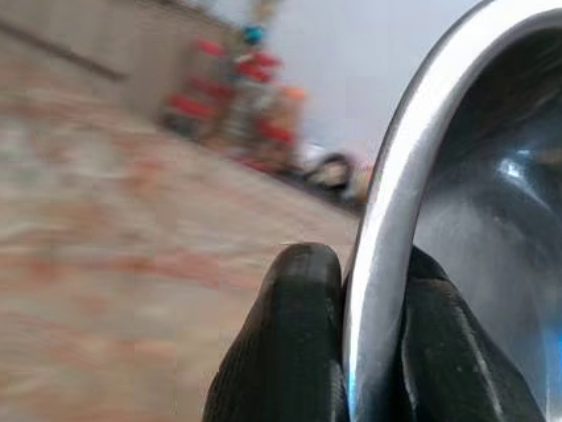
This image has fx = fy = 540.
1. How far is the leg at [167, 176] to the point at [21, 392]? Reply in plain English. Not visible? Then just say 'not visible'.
not visible
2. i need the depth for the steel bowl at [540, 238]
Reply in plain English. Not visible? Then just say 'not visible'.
The distance between the camera and the steel bowl at [540, 238] comes out to 14.4 cm.
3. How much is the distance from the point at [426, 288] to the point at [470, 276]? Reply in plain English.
The point at [470, 276] lies at a distance from the point at [426, 288] of about 6.4 cm.
